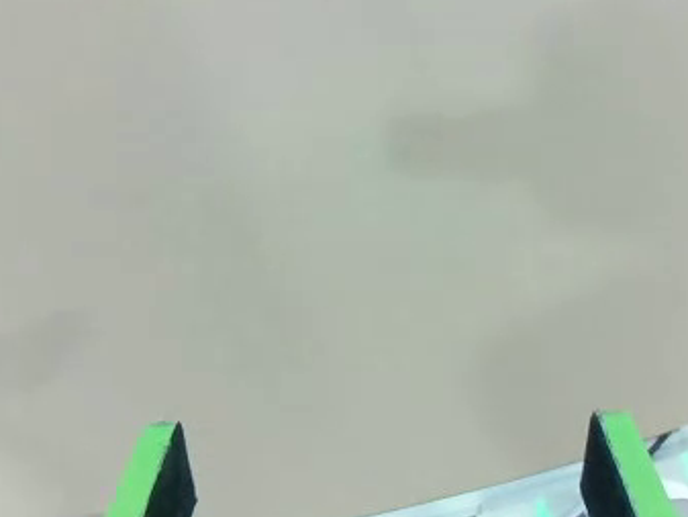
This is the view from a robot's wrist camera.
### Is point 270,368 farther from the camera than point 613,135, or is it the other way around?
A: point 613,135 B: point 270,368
B: point 270,368

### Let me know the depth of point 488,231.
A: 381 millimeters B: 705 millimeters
A: 381 millimeters

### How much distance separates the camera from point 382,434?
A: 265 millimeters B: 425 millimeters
B: 425 millimeters

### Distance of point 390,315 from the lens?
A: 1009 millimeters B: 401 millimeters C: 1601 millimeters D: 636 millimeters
B: 401 millimeters

